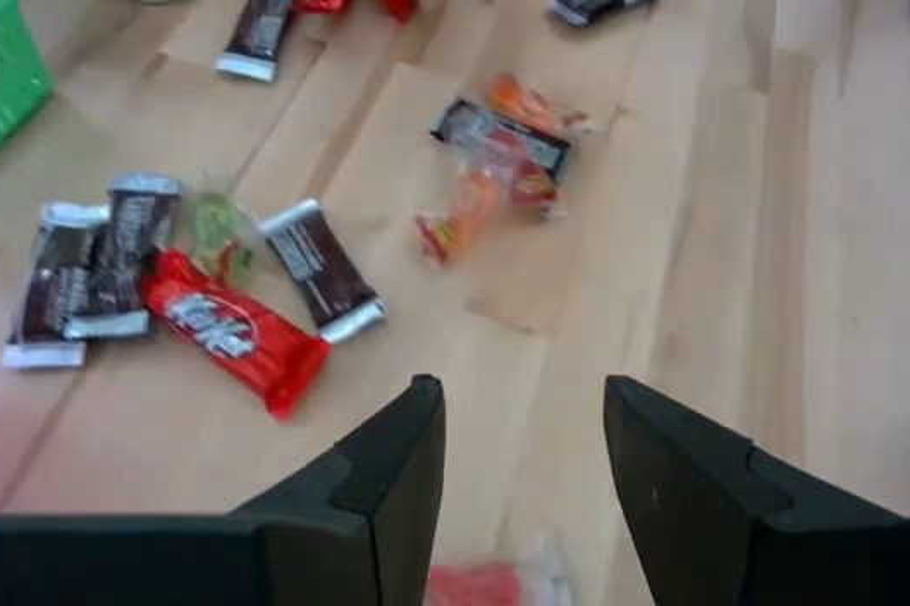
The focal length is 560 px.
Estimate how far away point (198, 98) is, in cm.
30.8
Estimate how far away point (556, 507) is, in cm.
22.7
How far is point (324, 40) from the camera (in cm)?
33.4
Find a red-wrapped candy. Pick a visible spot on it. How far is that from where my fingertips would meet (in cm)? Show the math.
Where the fingertips would meet: at (527, 398), depth ~ 11.0 cm
Red-wrapped candy: at (270, 355), depth ~ 23.5 cm
Forward = object depth - fingertip depth = 23.5 - 11.0 = 12.5 cm
Right of the fingertips ~ -9.7 cm
Down from the fingertips ~ 0.4 cm
Distance = sqrt(forward**2 + right**2 + down**2) = sqrt(12.5**2 + (-9.7)**2 + 0.4**2) = 15.8 cm
